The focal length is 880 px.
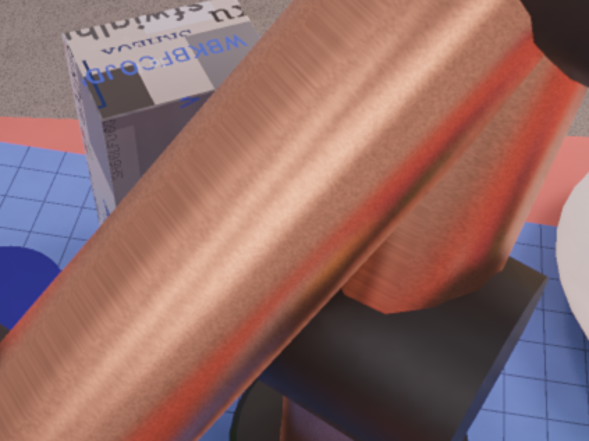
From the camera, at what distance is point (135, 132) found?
1.409ft

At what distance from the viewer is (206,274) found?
26.1 cm

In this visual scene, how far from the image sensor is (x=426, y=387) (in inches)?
12.10

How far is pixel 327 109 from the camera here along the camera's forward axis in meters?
0.247

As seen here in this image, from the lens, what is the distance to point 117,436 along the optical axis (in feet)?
0.910

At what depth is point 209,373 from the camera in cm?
27.4

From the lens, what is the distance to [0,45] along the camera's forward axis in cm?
201.3

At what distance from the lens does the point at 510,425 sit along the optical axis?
1.648ft

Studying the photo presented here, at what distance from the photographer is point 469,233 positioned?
0.960ft
